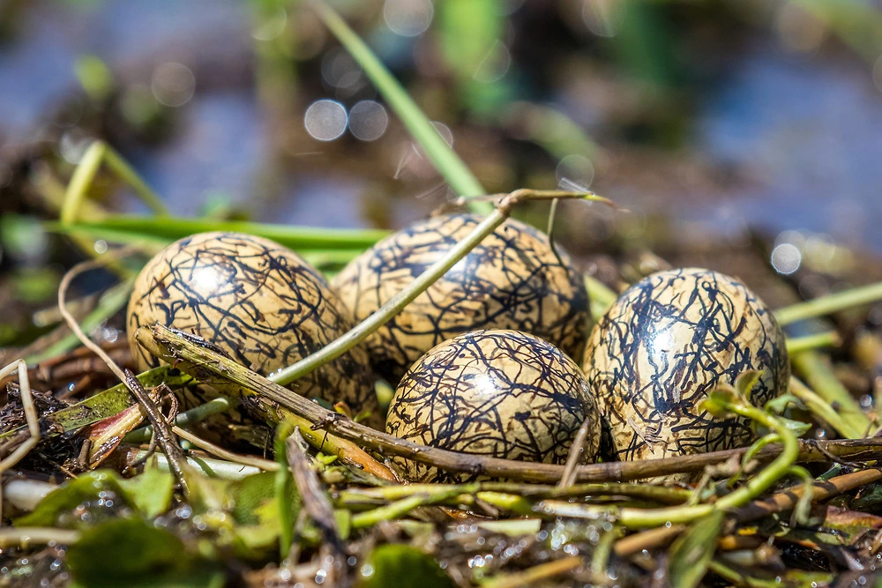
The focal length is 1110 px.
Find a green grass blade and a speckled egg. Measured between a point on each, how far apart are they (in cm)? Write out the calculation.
Green grass blade: pixel (201, 226), depth ≈ 15.2 cm
Speckled egg: pixel (466, 290), depth ≈ 12.9 cm
Difference across the image ≈ 3.7 cm
Depth difference = 15.2 - 12.9 = 2.3 cm
Total distance = √(difference across the image² + depth difference²) = √(3.7² + 2.3²) = 4.4 cm
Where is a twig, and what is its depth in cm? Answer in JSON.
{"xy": [123, 374], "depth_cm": 11.6}
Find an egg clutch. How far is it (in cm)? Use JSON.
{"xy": [482, 341], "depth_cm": 11.9}
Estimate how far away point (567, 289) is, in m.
0.133
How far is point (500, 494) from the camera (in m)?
0.108
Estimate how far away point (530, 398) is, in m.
0.113
